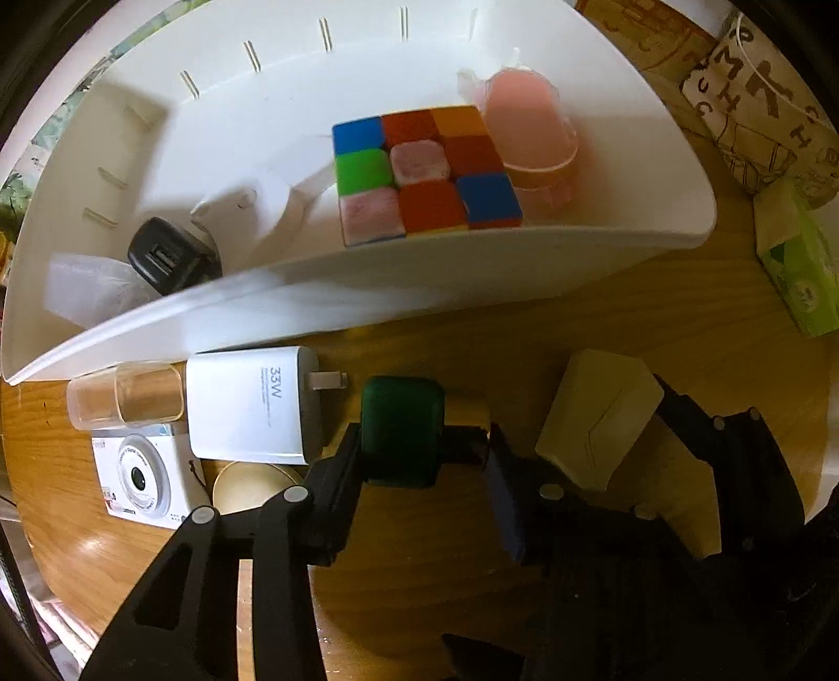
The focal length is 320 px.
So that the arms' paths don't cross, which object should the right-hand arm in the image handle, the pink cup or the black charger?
the pink cup

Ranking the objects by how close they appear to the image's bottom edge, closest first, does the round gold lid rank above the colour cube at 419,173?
yes

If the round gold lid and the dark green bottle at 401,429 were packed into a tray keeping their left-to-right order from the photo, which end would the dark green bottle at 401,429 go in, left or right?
right

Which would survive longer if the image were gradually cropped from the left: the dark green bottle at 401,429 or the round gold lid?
the dark green bottle

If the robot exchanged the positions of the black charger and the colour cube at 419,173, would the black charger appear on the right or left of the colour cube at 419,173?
right

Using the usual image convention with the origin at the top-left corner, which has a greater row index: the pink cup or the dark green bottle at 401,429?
the dark green bottle

